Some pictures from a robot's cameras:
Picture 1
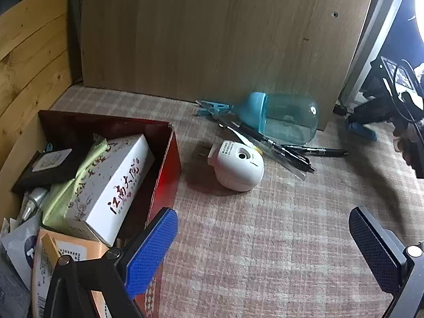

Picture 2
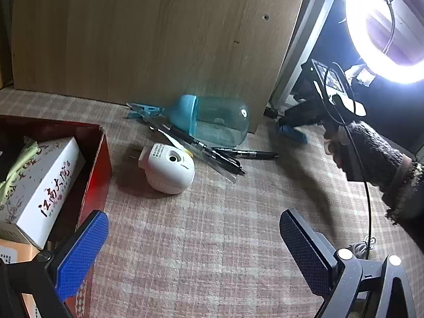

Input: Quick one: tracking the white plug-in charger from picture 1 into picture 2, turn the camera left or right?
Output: left
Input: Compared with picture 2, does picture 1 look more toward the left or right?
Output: left
